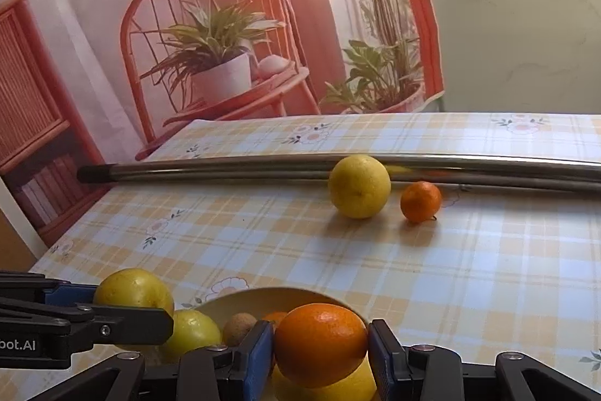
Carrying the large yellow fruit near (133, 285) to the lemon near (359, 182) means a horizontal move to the right in the frame.
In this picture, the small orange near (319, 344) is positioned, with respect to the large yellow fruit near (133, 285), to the right.
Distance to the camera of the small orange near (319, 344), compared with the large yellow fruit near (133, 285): closer.
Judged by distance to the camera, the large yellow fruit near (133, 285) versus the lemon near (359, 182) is closer.
